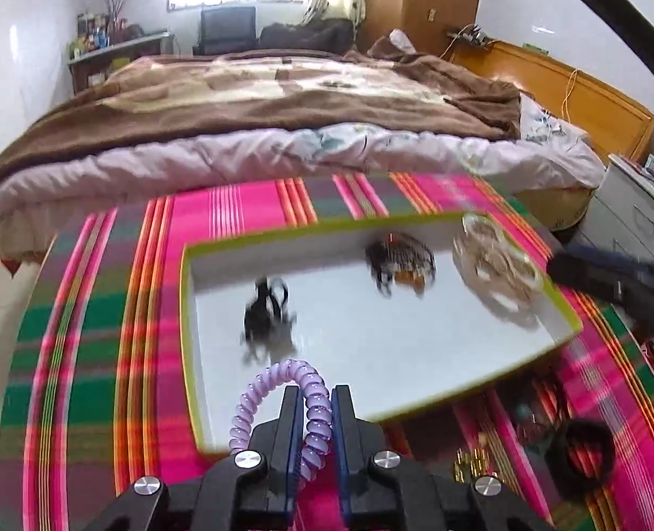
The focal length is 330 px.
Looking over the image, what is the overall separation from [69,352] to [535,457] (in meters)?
0.334

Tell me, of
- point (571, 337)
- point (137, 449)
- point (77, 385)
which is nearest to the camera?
point (137, 449)

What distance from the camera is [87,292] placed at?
0.222m

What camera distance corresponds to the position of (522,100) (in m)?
1.086

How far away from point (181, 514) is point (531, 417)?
8.02 inches

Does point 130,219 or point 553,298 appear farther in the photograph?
point 130,219

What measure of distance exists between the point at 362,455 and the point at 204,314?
17.1cm

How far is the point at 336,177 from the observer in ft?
1.255

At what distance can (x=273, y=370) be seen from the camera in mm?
121

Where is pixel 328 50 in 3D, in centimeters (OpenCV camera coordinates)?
(2.2, -159.7, 205.3)

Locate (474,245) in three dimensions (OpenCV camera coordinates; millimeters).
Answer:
(124, -19, 258)

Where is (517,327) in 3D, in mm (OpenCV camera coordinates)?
(158, 46, 236)

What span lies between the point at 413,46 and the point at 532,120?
1118mm

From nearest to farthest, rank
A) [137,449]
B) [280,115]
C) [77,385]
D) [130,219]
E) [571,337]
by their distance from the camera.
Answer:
1. [137,449]
2. [77,385]
3. [571,337]
4. [130,219]
5. [280,115]

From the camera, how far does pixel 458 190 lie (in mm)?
403

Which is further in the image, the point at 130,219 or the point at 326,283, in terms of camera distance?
the point at 130,219

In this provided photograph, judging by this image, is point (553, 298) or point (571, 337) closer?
point (571, 337)

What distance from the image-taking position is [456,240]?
286 mm

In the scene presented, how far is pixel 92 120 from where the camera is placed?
58.7 centimetres

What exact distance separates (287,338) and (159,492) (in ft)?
0.508

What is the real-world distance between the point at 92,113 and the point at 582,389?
3.268 ft

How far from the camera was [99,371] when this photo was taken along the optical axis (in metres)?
0.174

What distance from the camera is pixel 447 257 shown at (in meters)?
0.289
